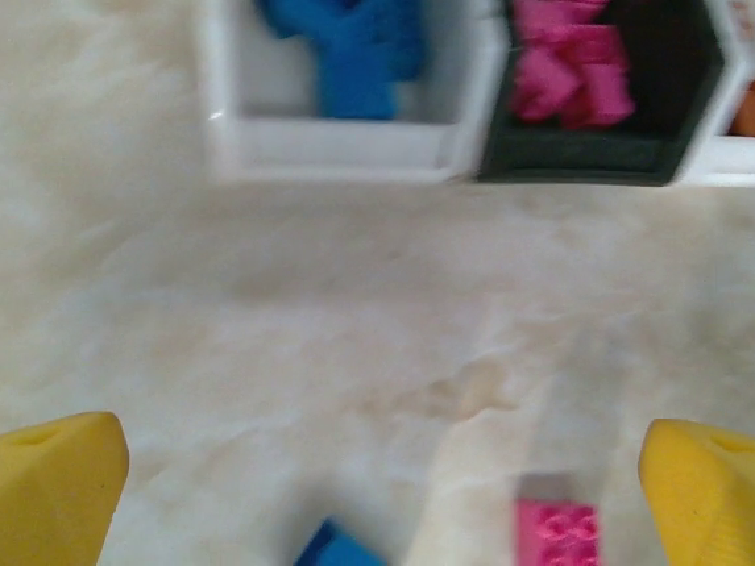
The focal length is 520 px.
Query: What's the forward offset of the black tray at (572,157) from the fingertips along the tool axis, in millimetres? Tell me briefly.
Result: Still 187 mm.
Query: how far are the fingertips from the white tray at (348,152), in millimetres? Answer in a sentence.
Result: The white tray at (348,152) is 161 mm away.
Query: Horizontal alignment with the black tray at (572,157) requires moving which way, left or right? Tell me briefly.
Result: The black tray at (572,157)? right.
